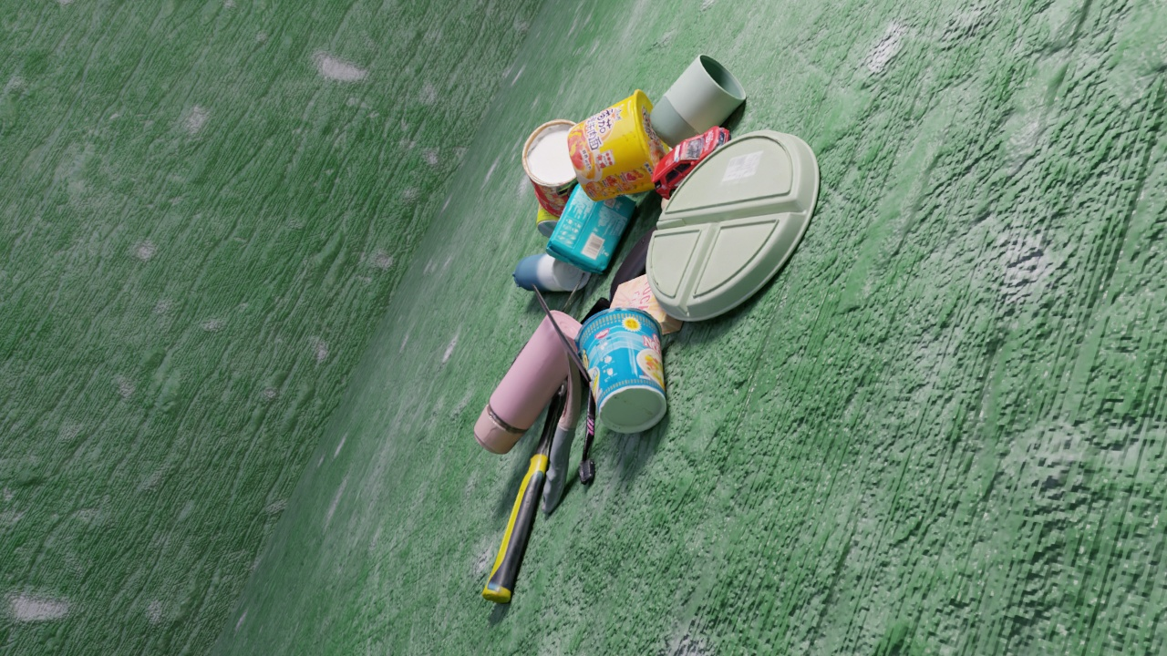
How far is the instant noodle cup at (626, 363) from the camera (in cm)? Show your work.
Edge pixels: (609, 309), (640, 432)
True size parallel to the image plane: about 13.5 cm
Size in pixels = sqrt((640 - 609)^2 + (432 - 309)^2) = 127 px
Focal length: about 840 px
Distance = focal length * true size / size in pixels = 840 * 13.5 / 127 = 89.3 cm
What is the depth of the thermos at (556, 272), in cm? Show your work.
Edge pixels: (515, 268), (589, 279)
True size parallel to the image plane: about 12.1 cm
Size in pixels = sqrt((589 - 515)^2 + (279 - 268)^2) = 75 px
Distance = focal length * true size / size in pixels = 840 * 12.1 / 75 = 135.5 cm
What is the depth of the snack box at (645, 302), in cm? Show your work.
Edge pixels: (615, 290), (682, 325)
True size parallel to the image plane: about 9.0 cm
Size in pixels = sqrt((682 - 615)^2 + (325 - 290)^2) = 76 px
Distance = focal length * true size / size in pixels = 840 * 9.0 / 76 = 99.5 cm
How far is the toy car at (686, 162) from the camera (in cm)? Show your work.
Edge pixels: (654, 190), (721, 126)
True size parallel to the image plane: about 11.2 cm
Size in pixels = sqrt((721 - 654)^2 + (190 - 126)^2) = 93 px
Distance = focal length * true size / size in pixels = 840 * 11.2 / 93 = 101.2 cm
